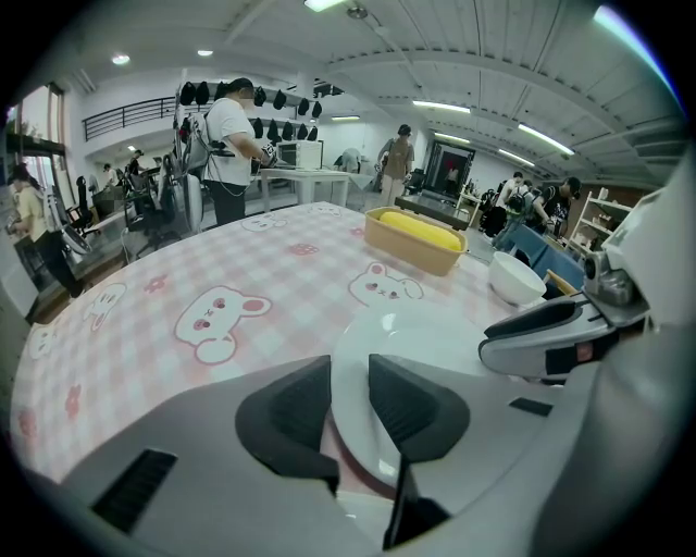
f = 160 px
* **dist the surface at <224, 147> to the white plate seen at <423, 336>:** 1386 mm
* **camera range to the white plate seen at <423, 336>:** 141 mm
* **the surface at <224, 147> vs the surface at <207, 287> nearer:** The surface at <207, 287>
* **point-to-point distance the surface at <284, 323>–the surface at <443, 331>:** 151 mm
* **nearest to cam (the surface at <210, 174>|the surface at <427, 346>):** The surface at <427, 346>
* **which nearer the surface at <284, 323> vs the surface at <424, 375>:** The surface at <424, 375>
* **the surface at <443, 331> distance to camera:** 146 mm
